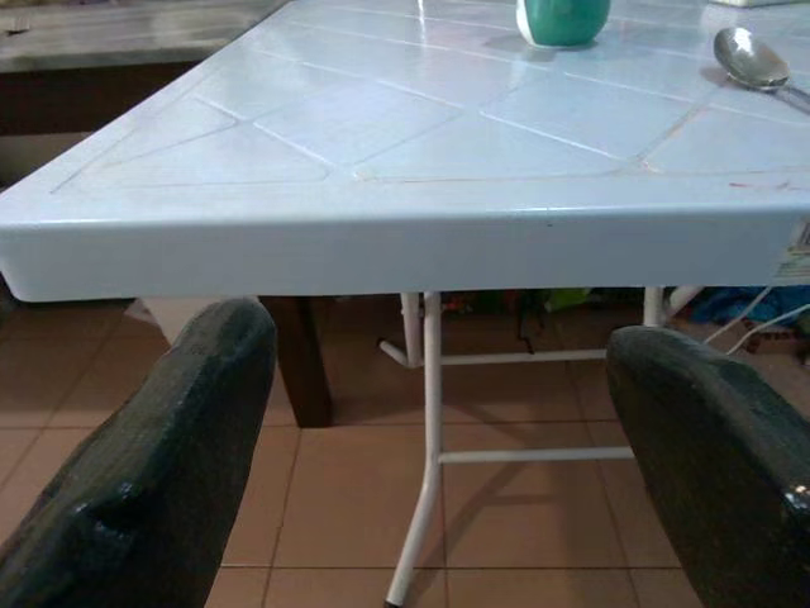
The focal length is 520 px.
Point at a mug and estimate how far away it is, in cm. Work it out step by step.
Position in the image: (562, 19)
Edge pixels: (517, 24), (605, 24)
Size in the image = 605 - 517 = 88 px
Actual size ≈ 7.3 cm
Distance = focal length * actual size / size in the image = 520 * 7.3 / 88 = 43.1 cm
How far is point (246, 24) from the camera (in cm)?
63.8
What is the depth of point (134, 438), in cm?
6.1
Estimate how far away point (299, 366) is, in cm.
93.7
